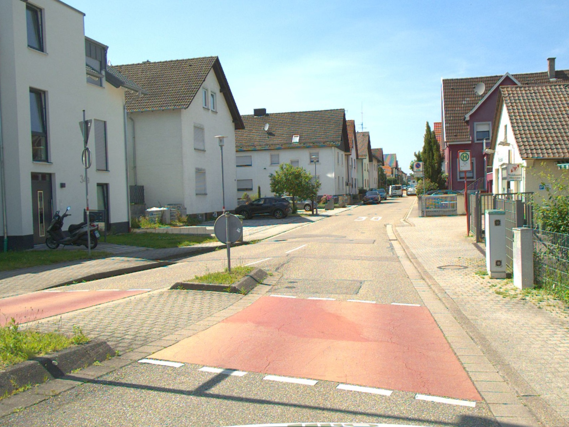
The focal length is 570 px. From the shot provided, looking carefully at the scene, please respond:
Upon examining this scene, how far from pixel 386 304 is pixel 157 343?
13.2 feet

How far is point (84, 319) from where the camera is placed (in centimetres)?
815

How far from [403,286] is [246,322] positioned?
439cm

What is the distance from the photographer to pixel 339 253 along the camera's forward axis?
17.7m

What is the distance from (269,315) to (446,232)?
1826cm

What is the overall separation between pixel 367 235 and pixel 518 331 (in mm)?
18254

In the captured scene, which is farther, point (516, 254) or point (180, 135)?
point (180, 135)

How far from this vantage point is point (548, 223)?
36.4ft

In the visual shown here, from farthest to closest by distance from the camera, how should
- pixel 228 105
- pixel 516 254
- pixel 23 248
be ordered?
pixel 228 105 > pixel 23 248 > pixel 516 254

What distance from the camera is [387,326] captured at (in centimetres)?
769

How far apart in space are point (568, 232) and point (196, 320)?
7.07 meters

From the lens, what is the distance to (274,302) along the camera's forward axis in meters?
9.59

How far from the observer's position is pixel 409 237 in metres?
23.5

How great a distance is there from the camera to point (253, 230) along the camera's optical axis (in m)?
31.5

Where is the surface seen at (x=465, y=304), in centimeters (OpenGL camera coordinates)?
(292, -139, -920)

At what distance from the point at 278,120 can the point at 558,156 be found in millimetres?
51816

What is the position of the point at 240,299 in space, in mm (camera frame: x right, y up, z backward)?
(-746, -1397, -9855)

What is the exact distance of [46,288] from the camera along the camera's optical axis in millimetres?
12493

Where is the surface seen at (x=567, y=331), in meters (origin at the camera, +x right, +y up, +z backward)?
(3.59, -1.43, -7.18)

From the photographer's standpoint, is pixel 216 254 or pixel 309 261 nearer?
pixel 309 261

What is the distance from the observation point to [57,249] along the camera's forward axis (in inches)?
775

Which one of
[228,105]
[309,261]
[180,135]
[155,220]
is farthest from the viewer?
[228,105]
